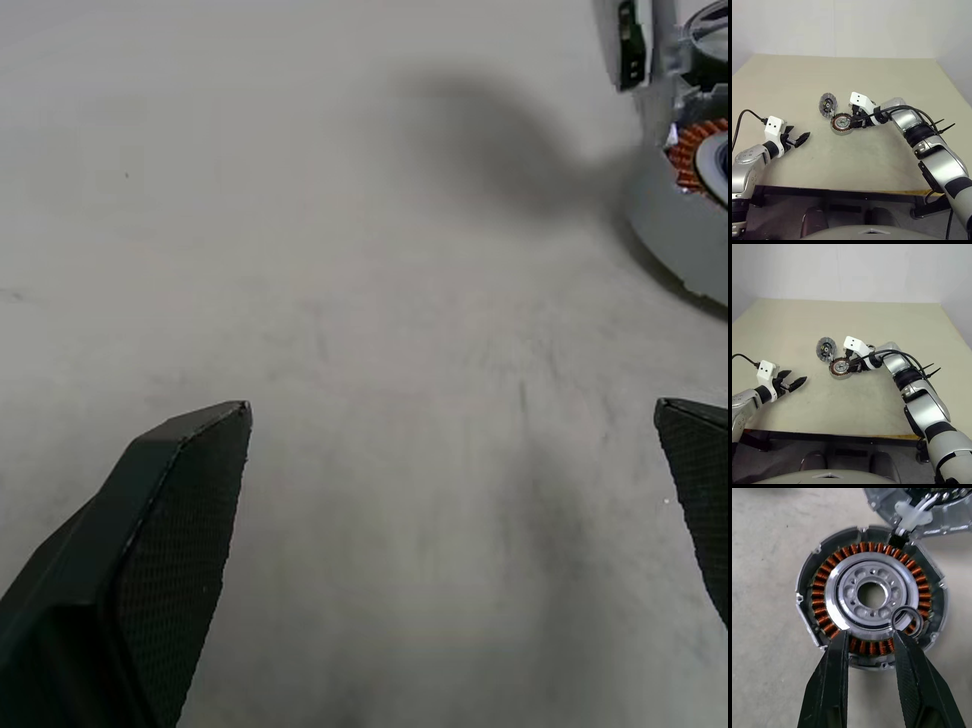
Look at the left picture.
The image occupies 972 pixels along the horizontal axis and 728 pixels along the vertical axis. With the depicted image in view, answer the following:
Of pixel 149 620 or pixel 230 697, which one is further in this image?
pixel 230 697

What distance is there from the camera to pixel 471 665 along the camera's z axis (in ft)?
0.31

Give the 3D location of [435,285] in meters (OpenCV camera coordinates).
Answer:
(0.018, -0.019, 0.147)

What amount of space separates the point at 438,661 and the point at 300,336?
7.3cm

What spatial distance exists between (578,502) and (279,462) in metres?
0.06

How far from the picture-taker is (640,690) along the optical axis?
9.2 cm

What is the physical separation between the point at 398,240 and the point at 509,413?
0.06 m

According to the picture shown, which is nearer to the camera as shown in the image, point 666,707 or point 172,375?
point 666,707

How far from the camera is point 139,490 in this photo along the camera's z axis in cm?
6.7

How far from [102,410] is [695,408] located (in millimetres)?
107

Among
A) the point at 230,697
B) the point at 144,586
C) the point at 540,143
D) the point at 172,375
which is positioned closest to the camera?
the point at 144,586

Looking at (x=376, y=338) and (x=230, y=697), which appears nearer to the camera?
(x=230, y=697)

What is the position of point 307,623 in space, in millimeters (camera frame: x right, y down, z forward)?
(-9, 42, 97)

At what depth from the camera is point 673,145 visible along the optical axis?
0.15m

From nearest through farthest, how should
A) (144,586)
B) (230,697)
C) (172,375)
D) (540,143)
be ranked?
(144,586) < (230,697) < (172,375) < (540,143)

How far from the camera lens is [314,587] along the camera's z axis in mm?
101

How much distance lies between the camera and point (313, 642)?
95 millimetres

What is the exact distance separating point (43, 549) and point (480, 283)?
0.11 metres

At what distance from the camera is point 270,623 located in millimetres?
96

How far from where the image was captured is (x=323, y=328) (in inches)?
5.41

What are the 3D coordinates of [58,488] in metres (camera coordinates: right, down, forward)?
(-0.055, 0.023, 0.110)

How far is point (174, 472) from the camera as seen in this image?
7.2cm
